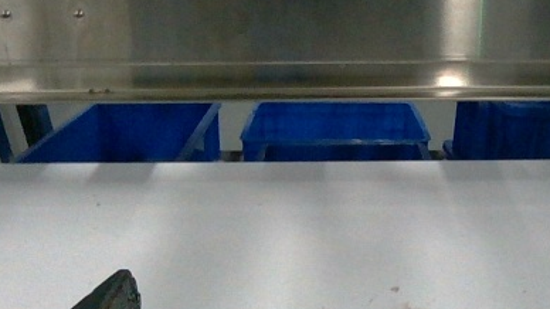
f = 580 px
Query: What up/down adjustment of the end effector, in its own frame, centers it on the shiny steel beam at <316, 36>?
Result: 7.3 cm down
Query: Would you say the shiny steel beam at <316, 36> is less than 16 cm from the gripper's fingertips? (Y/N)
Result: N
